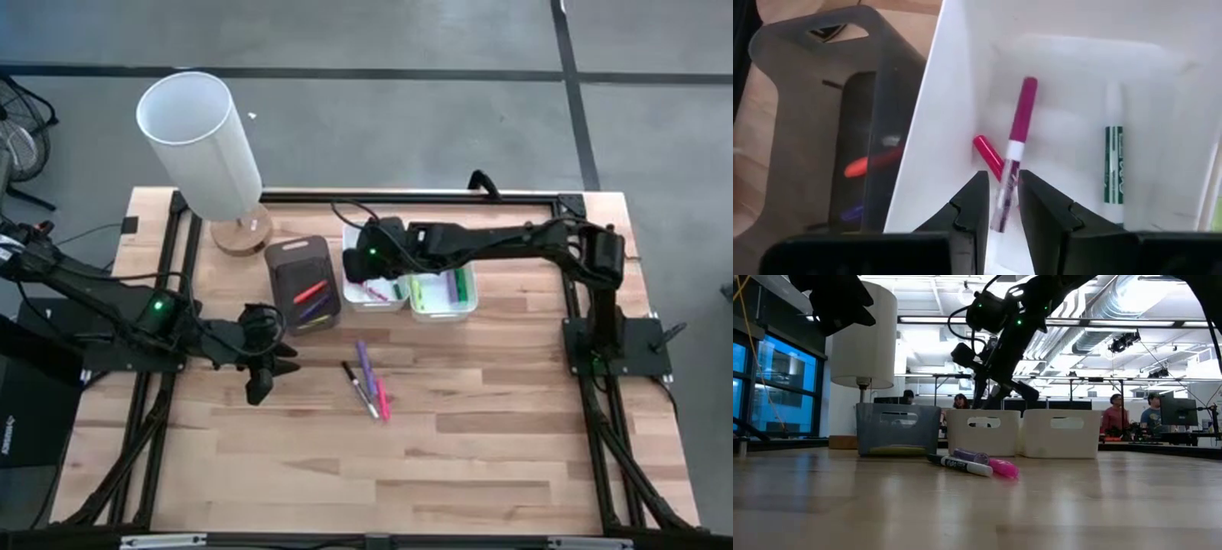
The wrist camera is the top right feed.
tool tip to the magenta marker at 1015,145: 2.5 inches
